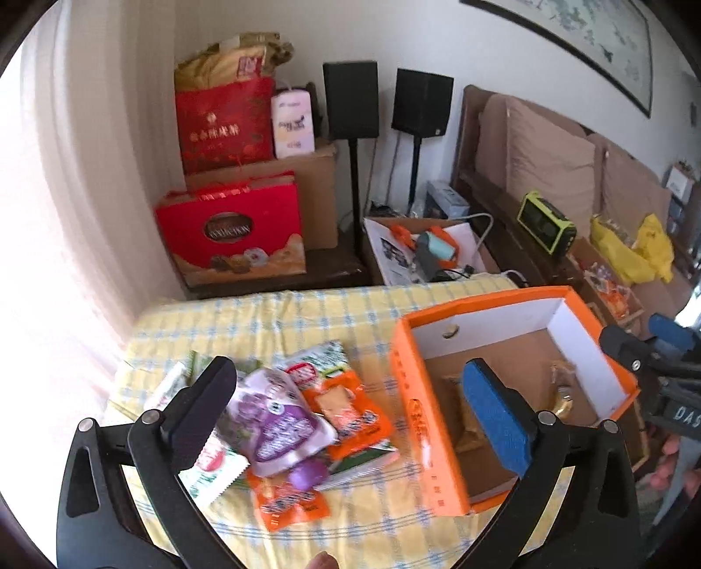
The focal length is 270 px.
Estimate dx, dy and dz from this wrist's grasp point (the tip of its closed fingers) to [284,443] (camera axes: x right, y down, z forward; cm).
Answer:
(-5.2, 9.6, 5.7)

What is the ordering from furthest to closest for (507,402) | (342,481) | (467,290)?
(467,290), (342,481), (507,402)

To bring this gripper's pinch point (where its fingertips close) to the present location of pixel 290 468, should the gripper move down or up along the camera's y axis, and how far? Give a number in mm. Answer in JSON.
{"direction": "down", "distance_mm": 116}

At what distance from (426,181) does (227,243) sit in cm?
82.8

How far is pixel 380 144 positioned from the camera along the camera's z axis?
0.90 m

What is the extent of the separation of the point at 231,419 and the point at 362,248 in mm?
605

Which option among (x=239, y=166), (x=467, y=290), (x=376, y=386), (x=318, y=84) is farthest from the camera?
(x=318, y=84)

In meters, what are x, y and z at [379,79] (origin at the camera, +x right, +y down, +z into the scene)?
(0.108, -0.701, 0.738)

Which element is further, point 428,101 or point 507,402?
point 428,101

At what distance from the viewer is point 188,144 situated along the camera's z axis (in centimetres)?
47.9

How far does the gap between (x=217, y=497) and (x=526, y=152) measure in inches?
41.33

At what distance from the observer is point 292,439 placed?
0.623 feet

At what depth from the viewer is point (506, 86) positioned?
74.3 cm

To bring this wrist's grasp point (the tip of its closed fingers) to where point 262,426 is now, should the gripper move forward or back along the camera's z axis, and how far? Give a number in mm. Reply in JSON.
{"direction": "forward", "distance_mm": 71}

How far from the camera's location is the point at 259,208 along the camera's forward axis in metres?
0.53

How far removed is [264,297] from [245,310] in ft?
0.11

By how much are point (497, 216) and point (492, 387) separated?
740 mm

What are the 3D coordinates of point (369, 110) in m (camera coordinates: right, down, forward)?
(0.055, -0.449, 0.604)

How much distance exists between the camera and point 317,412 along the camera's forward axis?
21.9 cm

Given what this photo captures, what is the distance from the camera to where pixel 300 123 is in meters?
0.55

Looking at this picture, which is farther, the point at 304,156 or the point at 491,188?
the point at 491,188

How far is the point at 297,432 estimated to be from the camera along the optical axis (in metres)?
0.20

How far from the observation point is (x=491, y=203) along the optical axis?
0.69m

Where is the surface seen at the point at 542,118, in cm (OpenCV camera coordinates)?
(68.9, -58.1, 63.8)

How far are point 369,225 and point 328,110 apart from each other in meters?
0.33

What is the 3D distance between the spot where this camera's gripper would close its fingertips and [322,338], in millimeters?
179

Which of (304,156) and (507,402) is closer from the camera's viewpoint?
(507,402)
